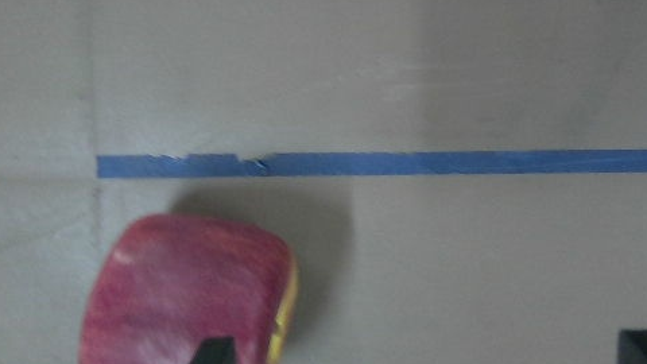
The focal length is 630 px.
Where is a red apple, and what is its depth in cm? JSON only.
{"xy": [182, 279], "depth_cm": 22.3}
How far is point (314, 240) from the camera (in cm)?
27.2
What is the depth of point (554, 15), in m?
0.26
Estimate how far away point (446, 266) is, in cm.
27.4
